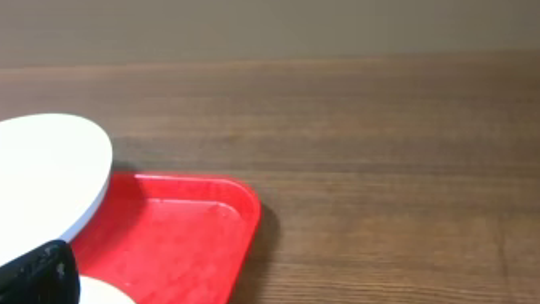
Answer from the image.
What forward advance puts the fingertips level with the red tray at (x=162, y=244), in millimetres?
204 millimetres
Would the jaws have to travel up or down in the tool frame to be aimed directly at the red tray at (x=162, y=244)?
Down
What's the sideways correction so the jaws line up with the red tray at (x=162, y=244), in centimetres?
Left by 11.5 centimetres
